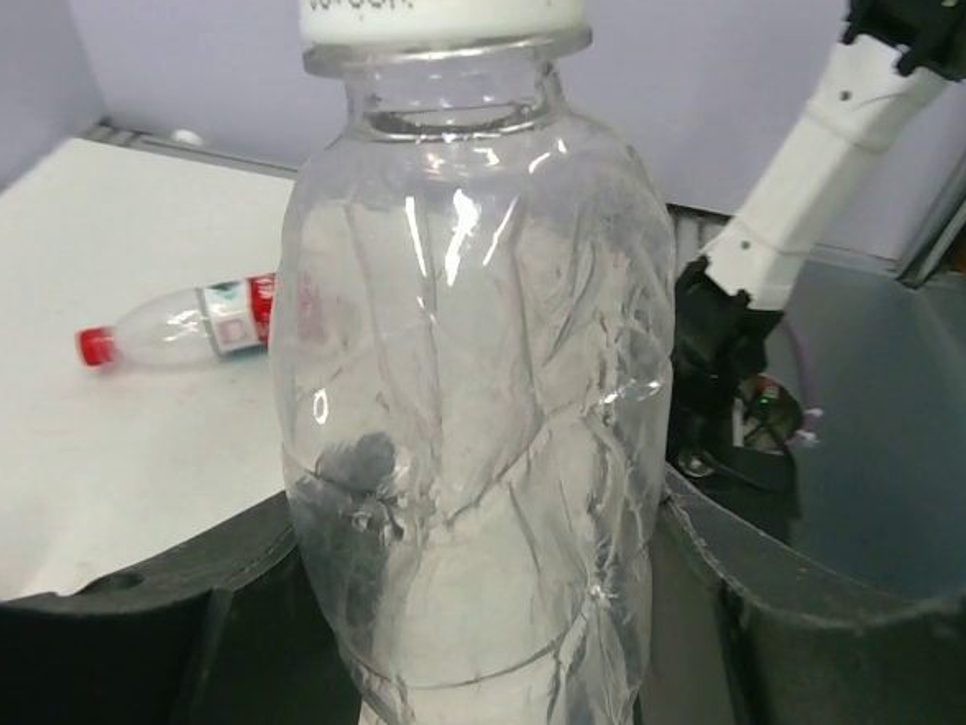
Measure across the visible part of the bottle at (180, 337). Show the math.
Actual span ≈ 6.4 cm
Edge pixels: (172, 292), (186, 365)
Apparent span = √((186 - 172)² + (365 - 292)²) = 74 px
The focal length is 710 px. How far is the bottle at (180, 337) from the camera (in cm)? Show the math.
Distance from the camera = focal length · actual span / apparent span = 710 · 6.4 / 74 = 61.4 cm
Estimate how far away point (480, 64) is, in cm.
7.1
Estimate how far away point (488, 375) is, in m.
0.08
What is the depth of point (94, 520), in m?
0.53
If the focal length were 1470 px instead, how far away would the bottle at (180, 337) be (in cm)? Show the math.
Distance from the camera = focal length · actual span / apparent span = 1470 · 6.4 / 74 = 127.1 cm
